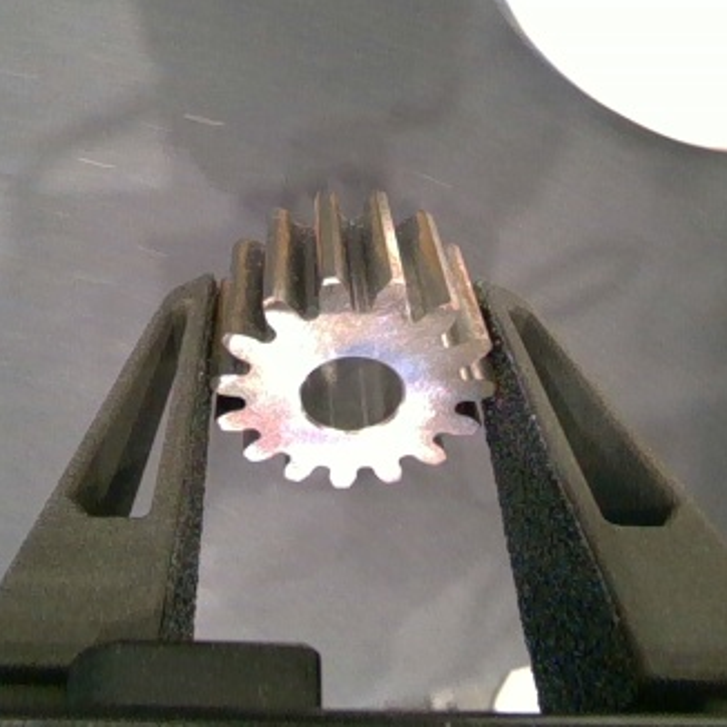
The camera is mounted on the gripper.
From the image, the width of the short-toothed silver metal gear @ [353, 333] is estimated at 0.037 metres.
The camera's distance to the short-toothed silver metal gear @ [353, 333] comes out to 0.101 metres.
